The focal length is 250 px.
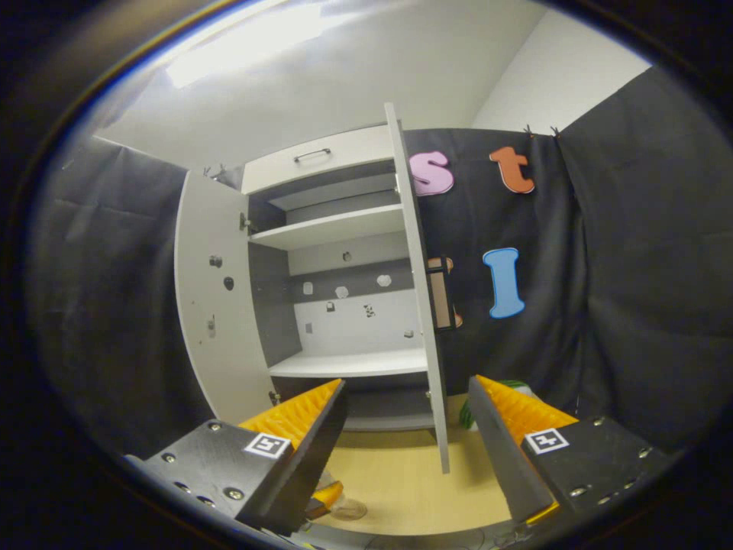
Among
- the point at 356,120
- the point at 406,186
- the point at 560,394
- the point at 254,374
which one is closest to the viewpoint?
the point at 406,186

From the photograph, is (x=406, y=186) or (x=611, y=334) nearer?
(x=406, y=186)

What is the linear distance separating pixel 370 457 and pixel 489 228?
1.075m

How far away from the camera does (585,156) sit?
0.635 m

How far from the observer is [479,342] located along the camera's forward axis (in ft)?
2.885

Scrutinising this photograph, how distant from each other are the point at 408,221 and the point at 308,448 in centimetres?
31.7

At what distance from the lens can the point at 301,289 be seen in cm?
94.0

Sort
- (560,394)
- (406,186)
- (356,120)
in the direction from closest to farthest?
1. (406,186)
2. (560,394)
3. (356,120)

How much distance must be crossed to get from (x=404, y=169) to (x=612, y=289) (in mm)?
971

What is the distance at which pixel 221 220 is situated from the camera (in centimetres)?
56.6

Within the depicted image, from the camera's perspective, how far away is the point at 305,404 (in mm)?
114

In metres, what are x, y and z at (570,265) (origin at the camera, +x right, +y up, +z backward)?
(0.869, 0.055, -0.783)

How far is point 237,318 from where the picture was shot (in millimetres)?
578

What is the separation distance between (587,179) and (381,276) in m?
1.044

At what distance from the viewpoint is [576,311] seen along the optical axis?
76.7cm

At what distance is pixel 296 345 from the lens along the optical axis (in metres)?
0.881

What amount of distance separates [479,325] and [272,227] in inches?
35.70

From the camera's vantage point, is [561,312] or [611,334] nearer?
[611,334]

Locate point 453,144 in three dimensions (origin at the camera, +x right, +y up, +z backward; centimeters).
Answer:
(36.8, 68.3, -92.2)

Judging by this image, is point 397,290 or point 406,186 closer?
point 406,186

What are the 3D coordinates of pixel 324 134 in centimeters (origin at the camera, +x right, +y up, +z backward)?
(-15.6, 50.6, -66.1)

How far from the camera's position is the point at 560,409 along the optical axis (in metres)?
0.773

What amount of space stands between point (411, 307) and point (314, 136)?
748mm
